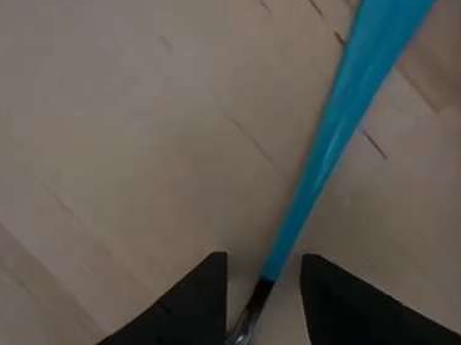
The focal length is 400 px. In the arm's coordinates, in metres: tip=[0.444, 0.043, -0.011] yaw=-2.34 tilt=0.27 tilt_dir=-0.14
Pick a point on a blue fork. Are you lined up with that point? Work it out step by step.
Blue fork: at (358, 113)
Going straight down, the gripper lands at: (272, 274)
Error right in the picture ≈ 0.020 m
Error up in the picture ≈ 0.042 m
Picture right, in the arm's axes = (cos(yaw), sin(yaw)) = (cos(-2.34), sin(-2.34)) = (-0.696, -0.718)
Picture up, in the arm's axes = (-sin(yaw), cos(yaw)) = (0.718, -0.696)
Move = error right × picture right + error up × picture up = 0.020 × (-0.696, -0.718) + 0.042 × (0.718, -0.696) = (0.016, -0.044) m
New position = tip + move = (0.444, 0.043) + (0.016, -0.044) = (0.460, -0.001) m
Distance to move = √(0.016² + (-0.044)²) = 0.047 m
Lined up (within 0.02 m)? 0.047 ≥ 0.02, so no
